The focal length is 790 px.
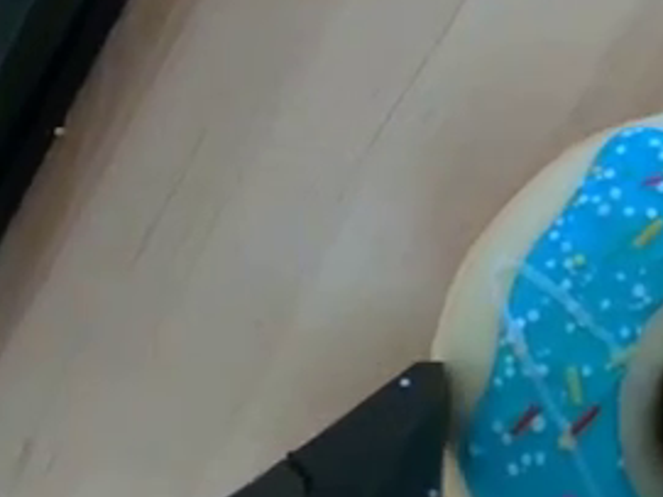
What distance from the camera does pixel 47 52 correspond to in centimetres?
13.7

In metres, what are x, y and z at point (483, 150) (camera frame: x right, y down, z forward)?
(0.024, -0.016, 0.124)

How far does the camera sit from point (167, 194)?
0.14 m

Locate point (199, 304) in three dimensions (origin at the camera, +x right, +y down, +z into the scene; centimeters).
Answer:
(-2.1, 0.9, 13.6)

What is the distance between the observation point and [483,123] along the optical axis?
124 millimetres

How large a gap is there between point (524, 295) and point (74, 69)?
0.09 metres

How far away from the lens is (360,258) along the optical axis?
0.423 ft

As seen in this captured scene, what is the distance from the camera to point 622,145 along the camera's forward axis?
0.10 meters

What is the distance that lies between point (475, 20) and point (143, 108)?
5.6 cm

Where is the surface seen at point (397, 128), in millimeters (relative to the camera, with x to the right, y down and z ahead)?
(11, -19, 128)

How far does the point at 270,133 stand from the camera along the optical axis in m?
0.13

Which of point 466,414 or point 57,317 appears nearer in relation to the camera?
point 466,414

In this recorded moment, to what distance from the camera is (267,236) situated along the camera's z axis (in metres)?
0.13

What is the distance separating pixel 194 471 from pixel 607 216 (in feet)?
0.27

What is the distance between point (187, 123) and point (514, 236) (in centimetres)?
6.2

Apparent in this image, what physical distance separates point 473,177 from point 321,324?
3.4 centimetres

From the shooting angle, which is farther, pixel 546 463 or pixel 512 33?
pixel 512 33

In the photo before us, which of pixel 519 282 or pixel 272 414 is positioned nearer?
pixel 519 282

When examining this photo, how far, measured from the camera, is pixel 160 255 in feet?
0.45

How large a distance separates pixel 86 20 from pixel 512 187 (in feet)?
0.24

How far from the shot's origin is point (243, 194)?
0.13 metres
